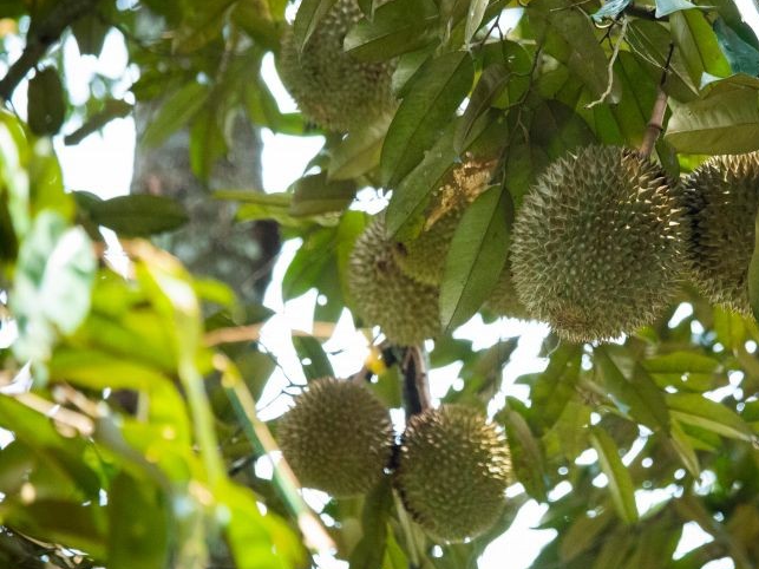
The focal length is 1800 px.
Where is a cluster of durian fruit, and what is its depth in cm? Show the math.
Position in the image: (421, 458)
Endpoints: (280, 418), (504, 489)
Size in pixels = √((504 - 280)² + (489 - 418)²) = 235 px
Real size ≈ 31.3 cm
Depth = focal length · real size / size in pixels = 1800 · 31.3 / 235 = 239.7 cm
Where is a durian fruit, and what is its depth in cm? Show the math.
Position in the image: (597, 243)
Endpoints: (569, 340), (626, 151)
Size in pixels = √((626 - 569)² + (340 - 151)²) = 197 px
Real size ≈ 21.4 cm
Depth = focal length · real size / size in pixels = 1800 · 21.4 / 197 = 195.5 cm
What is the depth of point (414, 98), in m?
1.966
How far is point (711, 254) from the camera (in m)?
1.995
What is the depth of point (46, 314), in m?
1.221
